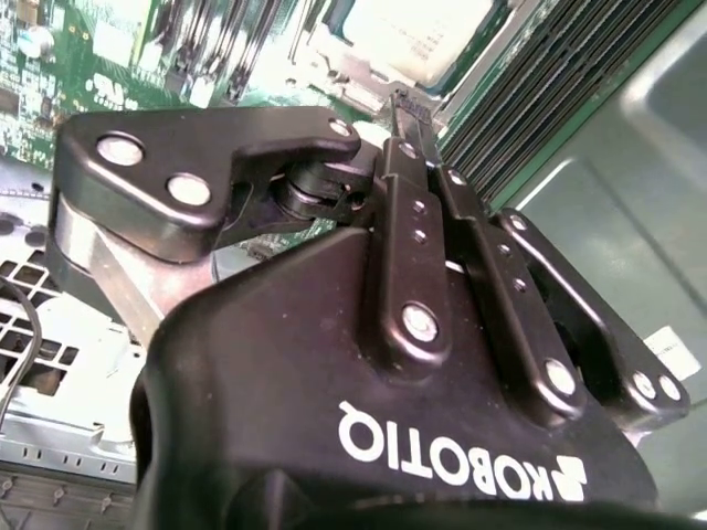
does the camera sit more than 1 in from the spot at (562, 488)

Yes.

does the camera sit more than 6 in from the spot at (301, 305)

No.

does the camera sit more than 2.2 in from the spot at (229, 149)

Yes.

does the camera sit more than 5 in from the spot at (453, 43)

Yes.

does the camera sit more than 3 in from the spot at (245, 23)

Yes.

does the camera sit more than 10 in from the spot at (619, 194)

No.

